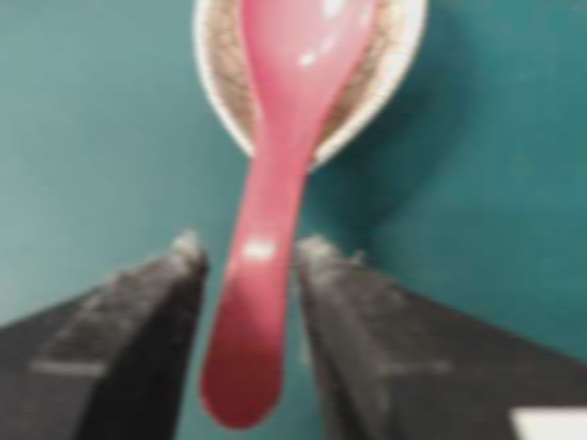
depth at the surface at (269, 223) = 18.3 cm
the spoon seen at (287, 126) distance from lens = 20.1 cm
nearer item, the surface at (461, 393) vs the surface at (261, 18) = the surface at (461, 393)
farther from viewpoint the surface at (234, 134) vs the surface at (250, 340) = the surface at (234, 134)
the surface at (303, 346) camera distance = 21.3 cm
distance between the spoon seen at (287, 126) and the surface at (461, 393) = 12.1 cm
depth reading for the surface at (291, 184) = 19.0 cm
